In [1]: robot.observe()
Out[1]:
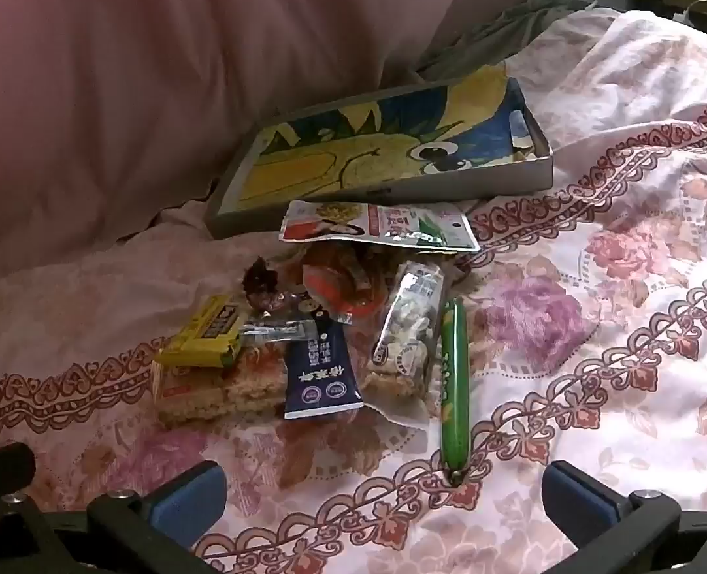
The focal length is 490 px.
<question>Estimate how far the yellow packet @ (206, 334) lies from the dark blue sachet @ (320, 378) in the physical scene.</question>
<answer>The distance is about 9.2 cm.</answer>
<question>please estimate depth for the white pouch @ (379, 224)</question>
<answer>Around 40.2 cm.</answer>
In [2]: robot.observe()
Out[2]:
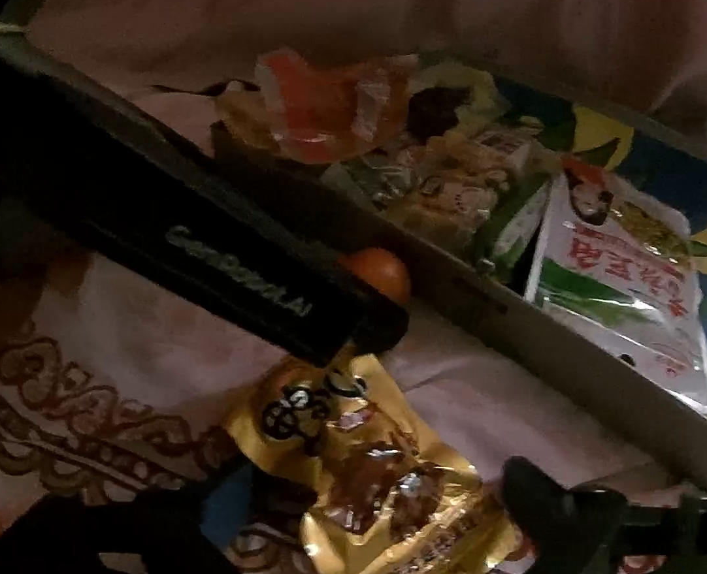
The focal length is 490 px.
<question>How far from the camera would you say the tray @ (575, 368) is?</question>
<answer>16.1 cm from the camera.</answer>
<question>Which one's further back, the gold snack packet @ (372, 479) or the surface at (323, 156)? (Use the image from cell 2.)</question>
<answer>The surface at (323, 156) is the farther one.</answer>
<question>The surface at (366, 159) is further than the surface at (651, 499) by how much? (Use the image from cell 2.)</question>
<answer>Something like 8.7 cm.</answer>
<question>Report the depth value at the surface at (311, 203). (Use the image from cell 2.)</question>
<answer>21.8 cm from the camera.</answer>
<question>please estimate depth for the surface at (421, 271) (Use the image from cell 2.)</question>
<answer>Looks like 19.2 cm.</answer>
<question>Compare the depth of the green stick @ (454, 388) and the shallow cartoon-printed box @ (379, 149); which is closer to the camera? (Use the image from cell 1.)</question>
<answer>The green stick.</answer>
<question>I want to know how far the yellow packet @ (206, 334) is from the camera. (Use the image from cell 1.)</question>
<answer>Approximately 33.1 cm.</answer>
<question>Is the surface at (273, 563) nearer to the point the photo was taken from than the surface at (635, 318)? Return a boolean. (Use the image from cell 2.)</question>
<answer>True</answer>
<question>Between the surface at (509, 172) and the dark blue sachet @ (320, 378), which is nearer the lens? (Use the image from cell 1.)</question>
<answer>The closer one is the dark blue sachet @ (320, 378).</answer>
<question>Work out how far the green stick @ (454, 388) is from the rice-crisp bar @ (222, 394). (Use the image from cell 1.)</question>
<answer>Roughly 15.2 cm in a straight line.</answer>
